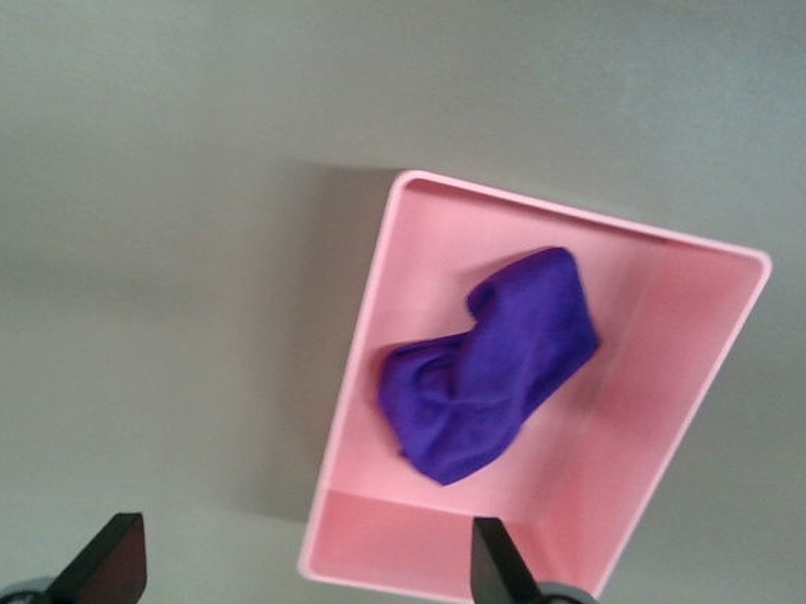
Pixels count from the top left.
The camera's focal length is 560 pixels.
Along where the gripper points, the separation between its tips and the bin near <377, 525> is 12.6 inches.
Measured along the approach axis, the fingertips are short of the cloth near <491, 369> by 10.4 inches.
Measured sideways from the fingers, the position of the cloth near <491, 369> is 4.8 inches right.
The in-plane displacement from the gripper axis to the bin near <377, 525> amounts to 1.5 inches right and 6.2 inches down.
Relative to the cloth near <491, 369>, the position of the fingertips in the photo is lower.
